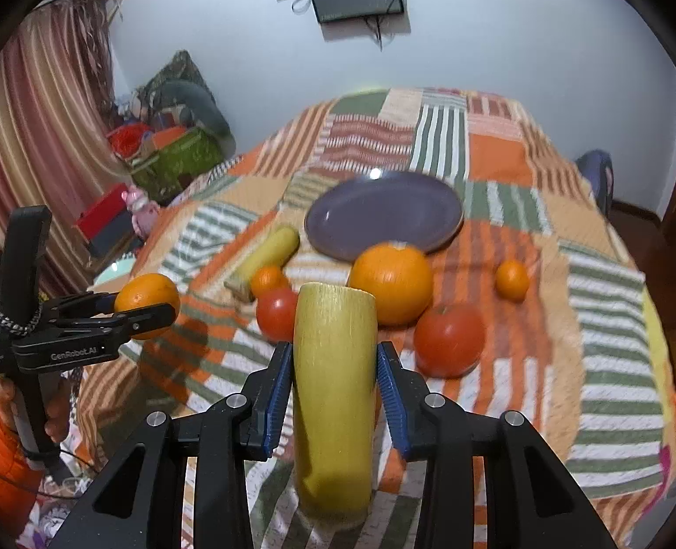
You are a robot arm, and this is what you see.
<question>Depth to the spot at (x=237, y=143), please.
1) 149.3 centimeters
2) 45.4 centimeters
3) 82.3 centimeters
4) 270.7 centimeters</question>
<answer>1) 149.3 centimeters</answer>
<question>If I'm looking through this camera, how far away is the glossy purple round plate at (x=384, y=213)?
1) 32.0 centimeters
2) 61.4 centimeters
3) 16.7 centimeters
4) 8.7 centimeters</question>
<answer>1) 32.0 centimeters</answer>
<question>Is the spot at (x=506, y=165) further back in the scene than the spot at (x=305, y=76)?
1) No
2) Yes</question>
<answer>1) No</answer>
<question>Distance between the glossy purple round plate at (x=384, y=213) and the spot at (x=466, y=455) please
1) 29.5 centimeters
2) 55.8 centimeters</question>
<answer>1) 29.5 centimeters</answer>
<question>For this image, determine the depth of the spot at (x=397, y=403).
1) 7.7 centimeters
2) 5.2 centimeters
3) 3.6 centimeters</question>
<answer>1) 7.7 centimeters</answer>
<question>Tell me the distance from the camera to the spot at (x=275, y=129).
1) 82.5 centimeters
2) 138.5 centimeters</question>
<answer>2) 138.5 centimeters</answer>
